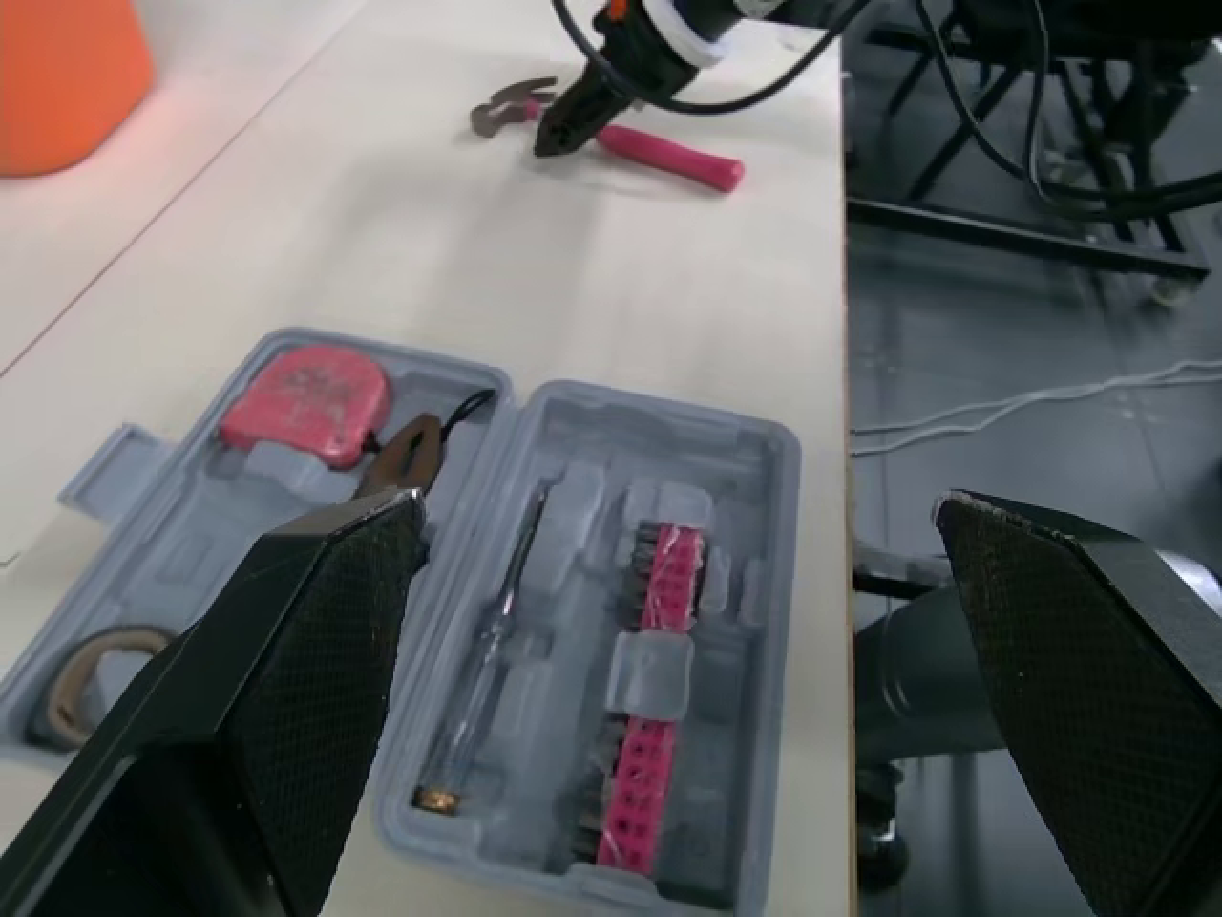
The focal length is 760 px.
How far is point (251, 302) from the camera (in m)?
0.383
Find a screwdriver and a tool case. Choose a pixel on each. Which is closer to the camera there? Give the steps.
Screwdriver: at (440, 793), depth ≈ 23.3 cm
Tool case: at (625, 459), depth ≈ 32.3 cm
Depths: 23.3 < 32.3
Closer: screwdriver
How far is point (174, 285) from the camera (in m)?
0.390
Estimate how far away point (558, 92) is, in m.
0.526
